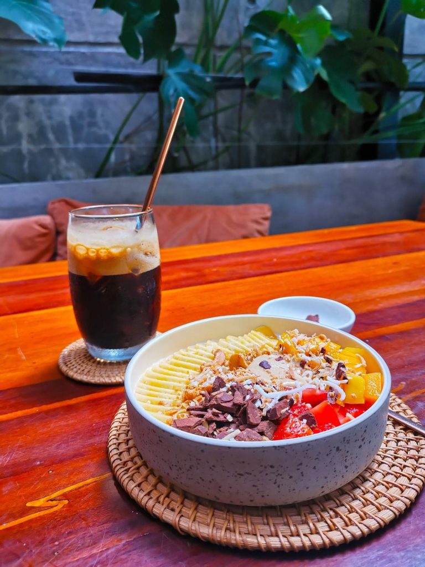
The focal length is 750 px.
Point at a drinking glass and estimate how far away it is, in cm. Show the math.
Pixel: (114, 277)
Endpoints: (110, 205), (118, 360)
Span in the image = sqrt((118 - 110)^2 + (360 - 205)^2) = 155 px
Actual span ≈ 12.5 cm
Depth = focal length * actual span / span in the image = 750 * 12.5 / 155 = 60.5 cm
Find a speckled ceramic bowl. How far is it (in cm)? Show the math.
Pixel: (254, 458)
Endpoints: (127, 408), (377, 449)
Span in the image = sqrt((377 - 127)^2 + (449 - 408)^2) = 253 px
Actual span ≈ 14.7 cm
Depth = focal length * actual span / span in the image = 750 * 14.7 / 253 = 43.6 cm
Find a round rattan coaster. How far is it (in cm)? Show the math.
Pixel: (91, 365)
Endpoints: (59, 357), (124, 375)
Span in the image = sqrt((124 - 59)^2 + (375 - 357)^2) = 67 px
Actual span ≈ 5.5 cm
Depth = focal length * actual span / span in the image = 750 * 5.5 / 67 = 61.6 cm
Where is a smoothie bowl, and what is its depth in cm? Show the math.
Pixel: (257, 407)
Endpoints: (127, 405), (385, 412)
Span in the image = sqrt((385 - 127)^2 + (412 - 405)^2) = 258 px
Actual span ≈ 16.3 cm
Depth = focal length * actual span / span in the image = 750 * 16.3 / 258 = 47.4 cm
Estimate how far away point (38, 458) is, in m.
0.509
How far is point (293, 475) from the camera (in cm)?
43.1
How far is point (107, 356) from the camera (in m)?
0.624
